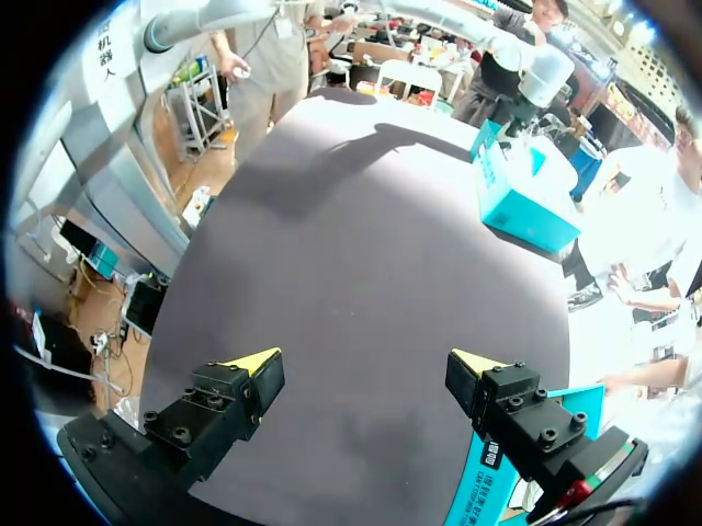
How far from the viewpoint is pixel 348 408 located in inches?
12.61

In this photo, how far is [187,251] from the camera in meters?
0.379

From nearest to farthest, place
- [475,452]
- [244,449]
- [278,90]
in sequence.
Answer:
[244,449]
[475,452]
[278,90]

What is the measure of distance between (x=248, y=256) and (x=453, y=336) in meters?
0.416

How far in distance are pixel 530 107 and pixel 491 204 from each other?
0.340 m

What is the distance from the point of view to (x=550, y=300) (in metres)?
0.473

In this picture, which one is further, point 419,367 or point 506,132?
point 506,132

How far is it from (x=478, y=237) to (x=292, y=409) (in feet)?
1.754

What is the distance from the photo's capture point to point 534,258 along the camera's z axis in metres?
0.523

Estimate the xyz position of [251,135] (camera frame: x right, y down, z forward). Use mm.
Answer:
(-535, -627, 850)

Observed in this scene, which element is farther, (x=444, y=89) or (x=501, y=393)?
(x=444, y=89)

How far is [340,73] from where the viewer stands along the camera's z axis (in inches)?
85.02

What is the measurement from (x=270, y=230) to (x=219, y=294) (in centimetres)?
16.1

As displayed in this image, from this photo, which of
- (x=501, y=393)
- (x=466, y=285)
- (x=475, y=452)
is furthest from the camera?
(x=466, y=285)

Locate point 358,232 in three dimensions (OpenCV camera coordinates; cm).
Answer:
(-1.6, -7.3, 45.9)

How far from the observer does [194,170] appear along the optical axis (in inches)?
54.87

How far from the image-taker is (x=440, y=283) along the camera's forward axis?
441mm

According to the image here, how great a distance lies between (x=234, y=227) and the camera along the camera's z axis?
42.1 centimetres

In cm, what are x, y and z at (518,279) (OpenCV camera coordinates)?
(37.3, 2.6, 48.0)

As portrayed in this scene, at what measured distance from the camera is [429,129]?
0.701m

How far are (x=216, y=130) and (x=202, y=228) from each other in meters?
2.041

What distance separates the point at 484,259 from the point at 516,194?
17.0 cm

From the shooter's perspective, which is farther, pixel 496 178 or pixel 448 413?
pixel 496 178
